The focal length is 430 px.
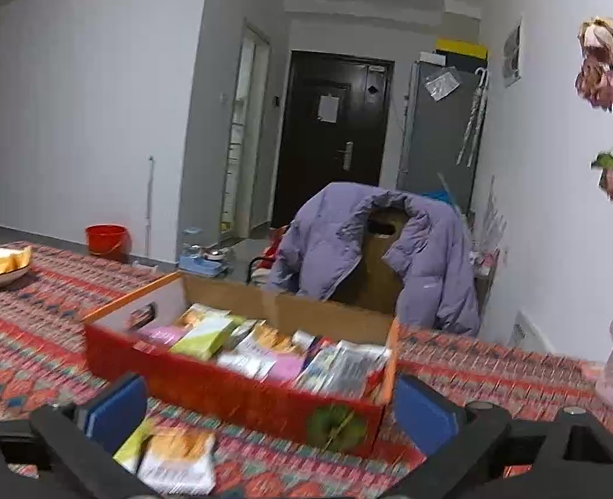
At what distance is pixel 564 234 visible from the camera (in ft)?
3.943

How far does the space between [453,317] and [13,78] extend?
12.758 feet

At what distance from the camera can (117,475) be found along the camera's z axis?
0.192 feet

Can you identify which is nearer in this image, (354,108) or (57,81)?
(57,81)

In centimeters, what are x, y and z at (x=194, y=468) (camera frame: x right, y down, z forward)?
(-9.1, 18.2, 32.0)

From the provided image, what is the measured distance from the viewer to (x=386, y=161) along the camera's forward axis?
473.0 centimetres

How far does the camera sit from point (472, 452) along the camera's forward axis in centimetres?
7.0

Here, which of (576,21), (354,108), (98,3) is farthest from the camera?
(354,108)

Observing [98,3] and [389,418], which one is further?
[98,3]

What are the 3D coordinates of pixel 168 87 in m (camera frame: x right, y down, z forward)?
(-0.936, -1.141, 2.759)

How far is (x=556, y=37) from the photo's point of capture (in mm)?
1344

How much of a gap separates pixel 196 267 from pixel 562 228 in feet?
7.876

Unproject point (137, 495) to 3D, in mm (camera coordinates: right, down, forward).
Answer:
(-25, 37, 54)

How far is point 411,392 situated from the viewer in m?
0.122

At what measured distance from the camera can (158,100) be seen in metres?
2.795

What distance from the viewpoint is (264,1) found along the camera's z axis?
3.648 meters

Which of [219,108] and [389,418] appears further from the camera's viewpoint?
[219,108]

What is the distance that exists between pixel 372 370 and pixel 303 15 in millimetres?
4925

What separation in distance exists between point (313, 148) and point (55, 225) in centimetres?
289.4

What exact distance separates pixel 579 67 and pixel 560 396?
3.720ft

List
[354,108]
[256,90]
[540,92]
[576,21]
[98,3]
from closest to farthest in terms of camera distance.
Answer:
[576,21]
[540,92]
[98,3]
[256,90]
[354,108]

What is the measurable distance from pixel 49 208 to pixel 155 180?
1101 millimetres

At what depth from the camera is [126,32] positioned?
2.718 metres
